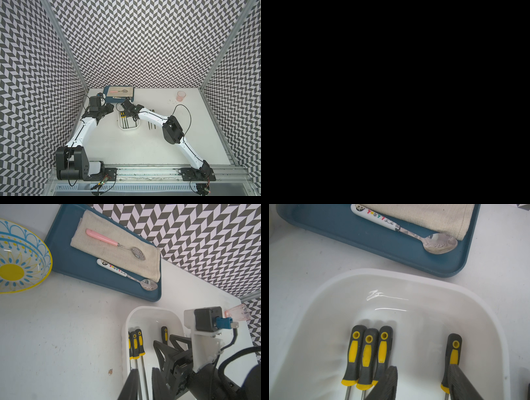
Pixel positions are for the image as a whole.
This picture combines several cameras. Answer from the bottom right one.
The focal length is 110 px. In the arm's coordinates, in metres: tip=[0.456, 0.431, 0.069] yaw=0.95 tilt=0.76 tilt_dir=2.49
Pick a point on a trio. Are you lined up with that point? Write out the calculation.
Trio: at (367, 353)
Spot straight below the gripper: (416, 359)
Error right in the picture ~ -0.058 m
Error up in the picture ~ 0.009 m
Picture right, in the arm's axes = (cos(yaw), sin(yaw)) = (cos(0.95), sin(0.95)) = (0.582, 0.813)
Picture up, in the arm's axes = (-sin(yaw), cos(yaw)) = (-0.813, 0.582)
Move = error right * picture right + error up * picture up = -0.058 * (0.582, 0.813) + 0.009 * (-0.813, 0.582) = (-0.041, -0.042) m
Goal = tip + move = (0.456, 0.431) + (-0.041, -0.042) = (0.415, 0.389) m
Length of the move = sqrt((-0.041)**2 + (-0.042)**2) = 0.059 m
Lined up (within 0.02 m)? 0.059 >= 0.02, so no
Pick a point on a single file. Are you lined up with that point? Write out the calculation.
Single file: at (453, 350)
Spot straight below the gripper: (416, 359)
Error right in the picture ~ 0.044 m
Error up in the picture ~ 0.013 m
Picture right, in the arm's axes = (cos(yaw), sin(yaw)) = (cos(0.95), sin(0.95)) = (0.582, 0.813)
Picture up, in the arm's axes = (-sin(yaw), cos(yaw)) = (-0.813, 0.582)
Move = error right * picture right + error up * picture up = 0.044 * (0.582, 0.813) + 0.013 * (-0.813, 0.582) = (0.015, 0.043) m
Goal = tip + move = (0.456, 0.431) + (0.015, 0.043) = (0.471, 0.474) m
Length of the move = sqrt(0.015**2 + 0.043**2) = 0.046 m
Lined up (within 0.02 m)? 0.046 >= 0.02, so no
